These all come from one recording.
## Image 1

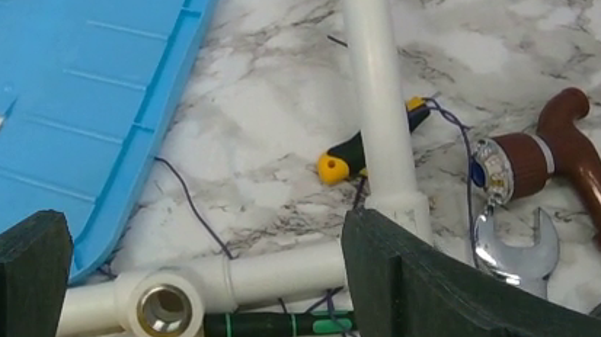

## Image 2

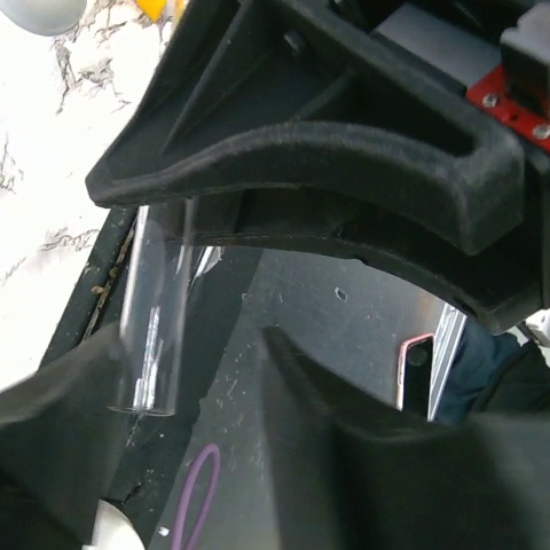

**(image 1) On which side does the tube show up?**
right

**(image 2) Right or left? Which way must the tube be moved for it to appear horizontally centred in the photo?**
right

